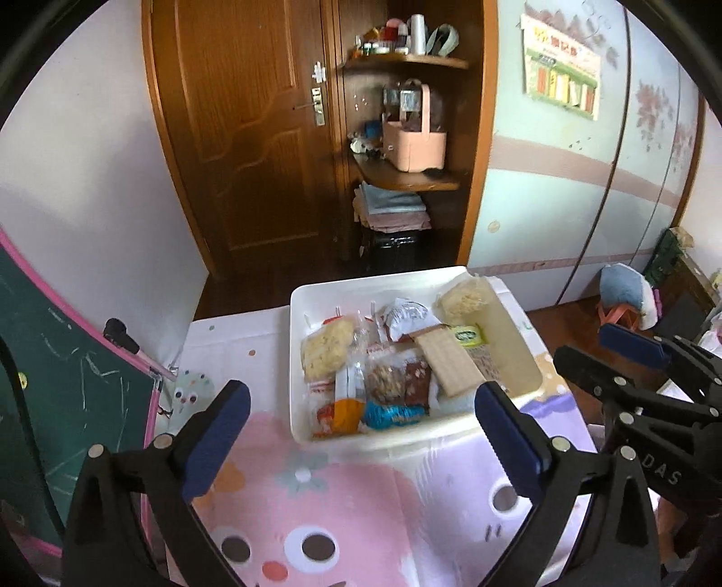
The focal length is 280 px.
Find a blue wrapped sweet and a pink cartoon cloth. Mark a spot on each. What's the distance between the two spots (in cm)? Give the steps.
Blue wrapped sweet: pixel (392, 415), depth ≈ 30.1 cm
Pink cartoon cloth: pixel (342, 505), depth ≈ 28.2 cm
Gap across the image ≈ 13.7 cm
Depth gap = 30.1 − 28.2 = 1.9 cm
Total distance = √(gap across the image² + depth gap²) = √(13.7² + 1.9²) = 13.8 cm
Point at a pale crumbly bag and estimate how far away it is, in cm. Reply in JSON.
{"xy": [325, 350], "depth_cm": 36.0}
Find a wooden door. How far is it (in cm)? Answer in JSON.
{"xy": [243, 135], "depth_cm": 106.0}
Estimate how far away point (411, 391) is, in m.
0.338
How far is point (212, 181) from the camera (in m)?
1.192
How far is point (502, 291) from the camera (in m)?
0.524
